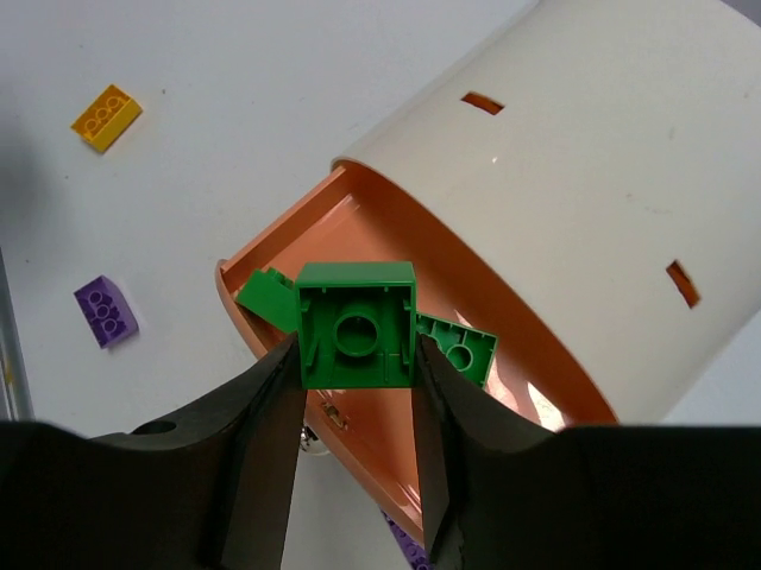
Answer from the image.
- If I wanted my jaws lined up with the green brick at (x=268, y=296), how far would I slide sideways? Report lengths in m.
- Left 0.050m.
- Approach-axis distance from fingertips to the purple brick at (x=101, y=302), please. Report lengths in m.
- 0.184m.
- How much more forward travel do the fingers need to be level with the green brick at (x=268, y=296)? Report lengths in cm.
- 6.2cm.
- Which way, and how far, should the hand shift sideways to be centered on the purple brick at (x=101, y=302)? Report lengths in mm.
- Left 258mm.
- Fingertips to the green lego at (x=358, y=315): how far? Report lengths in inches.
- 0.9in.
